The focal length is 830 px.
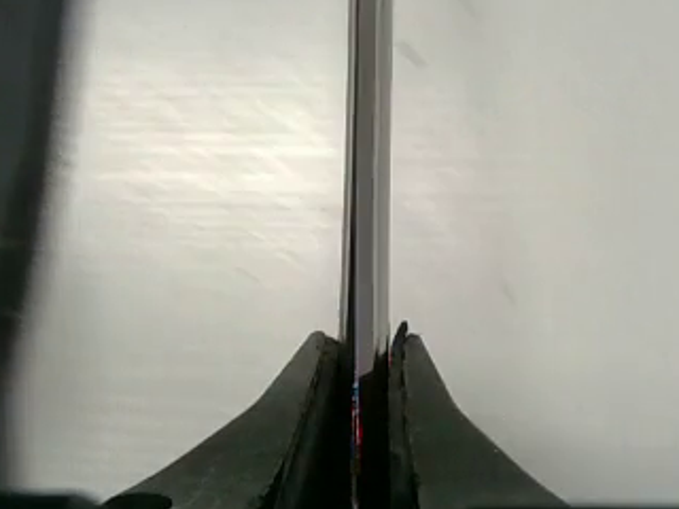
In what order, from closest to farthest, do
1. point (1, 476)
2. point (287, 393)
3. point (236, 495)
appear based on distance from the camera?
point (236, 495) < point (287, 393) < point (1, 476)

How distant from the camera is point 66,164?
24.5 cm

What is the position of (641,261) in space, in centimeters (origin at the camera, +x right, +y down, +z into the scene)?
(8.8, 0.2, 23.7)

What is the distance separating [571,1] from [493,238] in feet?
0.250

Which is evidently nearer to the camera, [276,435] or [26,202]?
[276,435]

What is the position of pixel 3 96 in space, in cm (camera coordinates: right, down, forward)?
(-9.6, -4.5, 24.6)

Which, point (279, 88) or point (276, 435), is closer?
point (276, 435)

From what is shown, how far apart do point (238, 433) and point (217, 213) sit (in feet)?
0.490

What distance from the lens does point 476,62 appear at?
24.4 cm

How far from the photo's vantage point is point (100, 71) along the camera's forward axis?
247 mm

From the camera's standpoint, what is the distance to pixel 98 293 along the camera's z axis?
9.54 inches

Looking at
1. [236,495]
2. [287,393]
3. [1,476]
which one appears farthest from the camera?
[1,476]

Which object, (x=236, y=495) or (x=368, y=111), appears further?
(x=368, y=111)

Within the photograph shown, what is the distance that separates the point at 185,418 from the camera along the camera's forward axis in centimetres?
23.8

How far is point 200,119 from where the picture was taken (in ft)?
0.805

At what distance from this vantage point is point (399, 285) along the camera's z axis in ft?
0.784

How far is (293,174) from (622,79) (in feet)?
0.334

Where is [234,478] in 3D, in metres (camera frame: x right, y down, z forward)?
(-0.011, 0.023, 0.085)

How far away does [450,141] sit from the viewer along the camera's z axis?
24.2cm

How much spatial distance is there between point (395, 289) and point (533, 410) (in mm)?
53

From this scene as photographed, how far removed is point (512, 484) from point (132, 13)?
207 millimetres

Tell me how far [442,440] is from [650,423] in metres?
0.161

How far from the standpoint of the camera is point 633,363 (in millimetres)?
235
